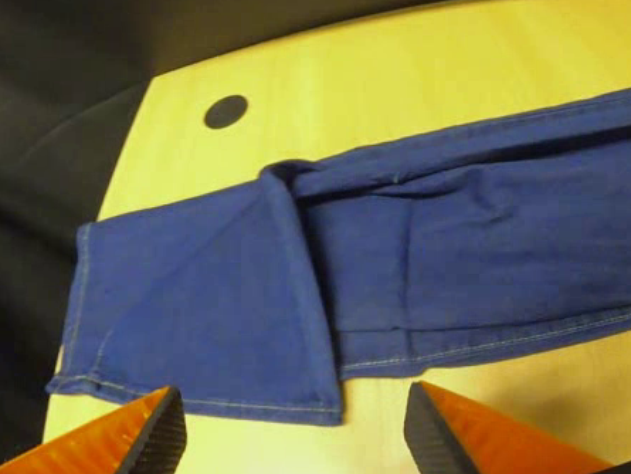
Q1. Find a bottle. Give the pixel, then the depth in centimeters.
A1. not in frame

Q2. Give me the depth of the spot at [584, 217]. Use centimeters. A rough figure will do.
A2. 26 centimeters

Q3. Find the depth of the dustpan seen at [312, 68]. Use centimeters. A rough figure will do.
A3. not in view

Q4. The spot at [294, 304] is how far from the camera (centimeters)? A rough figure will do.
A4. 29 centimeters

Q5. Camera distance of the jeans seen at [514, 243] (centimeters)? A rough figure will do.
A5. 27 centimeters

